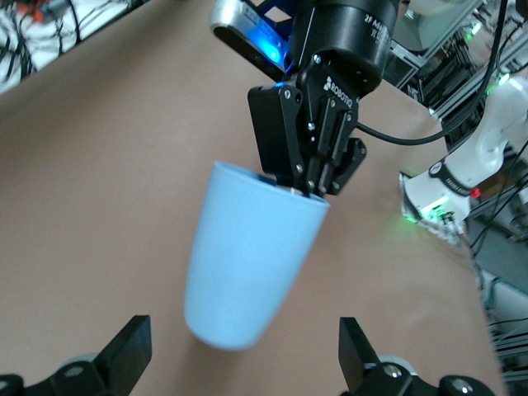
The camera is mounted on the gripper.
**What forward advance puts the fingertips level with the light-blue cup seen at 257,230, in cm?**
around 9.0 cm

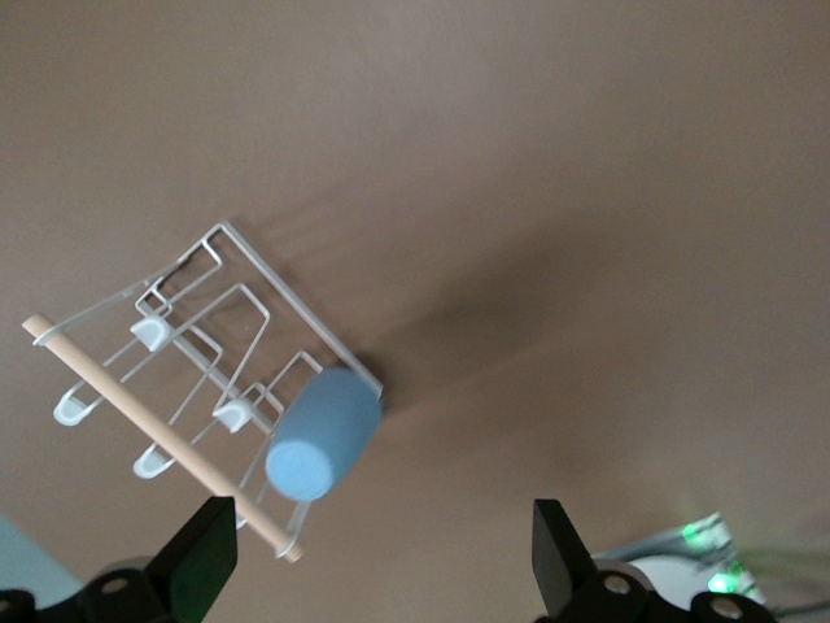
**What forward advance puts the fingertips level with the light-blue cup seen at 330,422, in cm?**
around 23.4 cm

